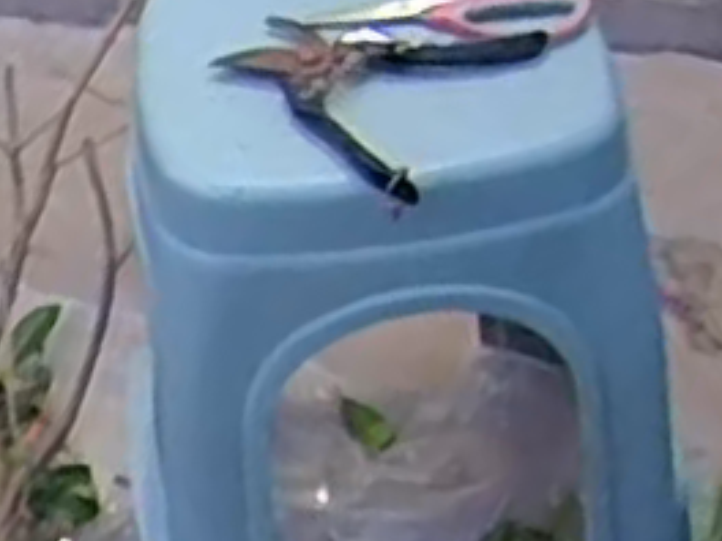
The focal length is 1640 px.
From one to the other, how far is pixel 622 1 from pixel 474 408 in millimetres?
632

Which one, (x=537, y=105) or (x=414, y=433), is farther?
(x=414, y=433)

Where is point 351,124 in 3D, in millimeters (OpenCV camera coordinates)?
(-5, -80, 897)

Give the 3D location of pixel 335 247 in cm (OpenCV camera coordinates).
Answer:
(-1.4, -1.3, 87.9)

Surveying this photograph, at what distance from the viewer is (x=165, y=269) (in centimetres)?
92.4

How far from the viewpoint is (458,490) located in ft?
4.278

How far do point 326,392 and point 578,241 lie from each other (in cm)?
52.2

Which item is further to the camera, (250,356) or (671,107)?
(671,107)

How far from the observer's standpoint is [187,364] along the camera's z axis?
0.965m

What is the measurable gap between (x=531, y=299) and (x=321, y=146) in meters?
0.150

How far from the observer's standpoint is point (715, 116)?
5.481 feet

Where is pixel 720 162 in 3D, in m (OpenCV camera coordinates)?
(0.358, -0.108, 1.642)

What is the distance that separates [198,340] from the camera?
947 mm

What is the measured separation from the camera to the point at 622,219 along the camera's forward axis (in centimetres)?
93.0

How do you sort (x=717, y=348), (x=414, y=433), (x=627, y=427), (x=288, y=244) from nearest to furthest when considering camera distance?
(x=288, y=244) < (x=627, y=427) < (x=414, y=433) < (x=717, y=348)

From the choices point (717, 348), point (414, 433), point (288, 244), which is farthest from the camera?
point (717, 348)

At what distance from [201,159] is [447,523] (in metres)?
0.504

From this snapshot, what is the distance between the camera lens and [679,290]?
1.550m

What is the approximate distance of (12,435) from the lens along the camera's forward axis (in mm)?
1328

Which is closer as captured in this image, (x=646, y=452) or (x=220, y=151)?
(x=220, y=151)

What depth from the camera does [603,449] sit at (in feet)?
3.346

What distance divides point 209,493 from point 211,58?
271 mm

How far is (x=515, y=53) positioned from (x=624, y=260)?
13.5 centimetres
